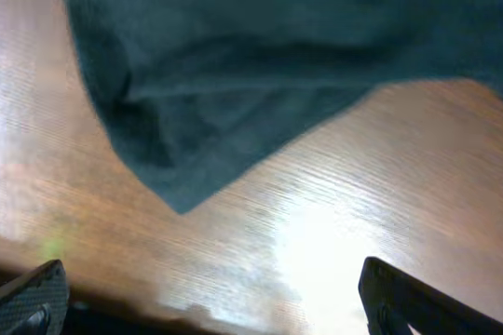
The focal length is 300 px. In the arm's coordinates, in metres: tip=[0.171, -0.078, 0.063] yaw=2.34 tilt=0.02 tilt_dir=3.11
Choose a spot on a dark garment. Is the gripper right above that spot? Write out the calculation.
Dark garment: pixel (216, 74)
Where the gripper would land: (214, 169)
Gap right in the image ≈ 0.001 m
Gap up in the image ≈ 0.050 m
Image right, in the arm's axes = (cos(yaw), sin(yaw)) = (cos(2.34), sin(2.34)) = (-0.696, 0.718)
Image up, in the arm's axes = (-sin(yaw), cos(yaw)) = (-0.718, -0.696)
Move = gap right × image right + gap up × image up = 0.001 × (-0.696, 0.718) + 0.050 × (-0.718, -0.696) = (-0.037, -0.034) m
New position = tip + move = (0.171, -0.078) + (-0.037, -0.034) = (0.134, -0.112) m
Distance to move = √((-0.037)² + (-0.034)²) = 0.050 m
Lined up (within 0.02 m)? 0.050 ≥ 0.02, so no
